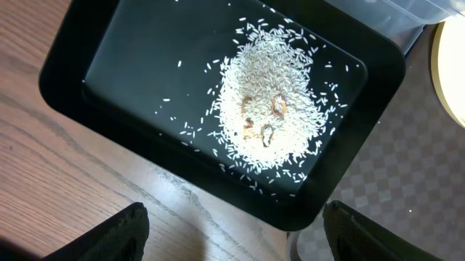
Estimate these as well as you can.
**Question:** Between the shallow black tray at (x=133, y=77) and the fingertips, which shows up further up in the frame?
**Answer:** the shallow black tray at (x=133, y=77)

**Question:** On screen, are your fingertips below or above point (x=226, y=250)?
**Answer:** above

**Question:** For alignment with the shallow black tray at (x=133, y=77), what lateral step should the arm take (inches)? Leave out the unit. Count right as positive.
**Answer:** -4.0

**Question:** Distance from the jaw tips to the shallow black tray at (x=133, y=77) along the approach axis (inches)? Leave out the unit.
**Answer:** 6.5

